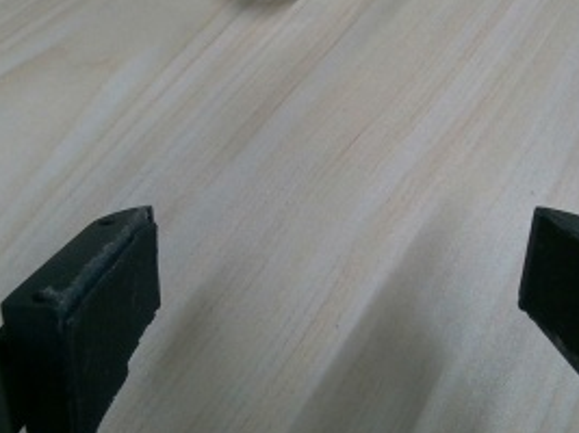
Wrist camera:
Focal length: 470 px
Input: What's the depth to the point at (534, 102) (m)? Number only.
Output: 0.153
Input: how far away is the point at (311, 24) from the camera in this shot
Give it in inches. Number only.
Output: 6.2
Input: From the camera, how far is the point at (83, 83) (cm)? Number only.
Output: 14.3
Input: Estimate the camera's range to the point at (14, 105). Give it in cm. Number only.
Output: 13.9
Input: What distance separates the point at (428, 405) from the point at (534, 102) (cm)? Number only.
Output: 10.4
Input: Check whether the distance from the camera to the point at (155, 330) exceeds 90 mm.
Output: yes
